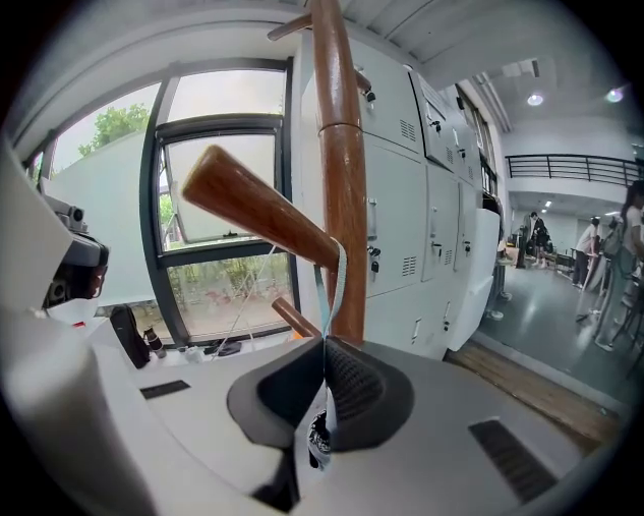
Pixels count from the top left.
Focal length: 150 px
range to point column 416, row 198:
16 inches.
nearer to lens (the coat stand at column 341, row 140 / point column 387, row 255):
The coat stand at column 341, row 140.
point column 373, row 217 camera range:
15 inches.
camera-to-point column 430, row 242 distance:
19 inches.
the coat stand at column 341, row 140 distance from point column 438, row 308:
32 inches.
point column 433, row 240 camera depth:
19 inches.
